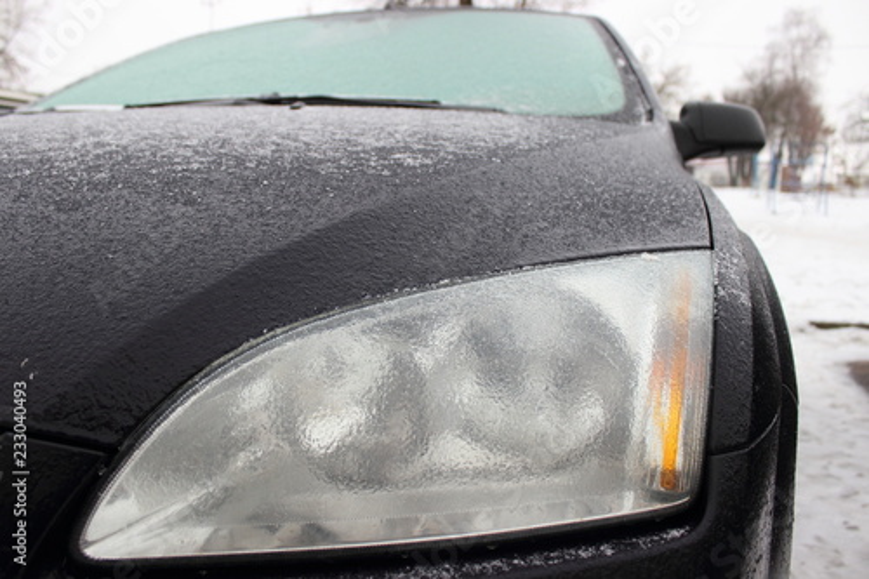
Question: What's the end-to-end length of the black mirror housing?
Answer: 0.21 meters

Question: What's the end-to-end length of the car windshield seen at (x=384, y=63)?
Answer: 1.38 meters

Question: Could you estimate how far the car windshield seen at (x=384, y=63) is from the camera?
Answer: 2.45 meters

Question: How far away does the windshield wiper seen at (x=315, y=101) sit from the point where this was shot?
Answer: 2.25 meters

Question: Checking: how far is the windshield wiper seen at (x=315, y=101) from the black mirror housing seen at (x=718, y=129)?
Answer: 0.93 meters

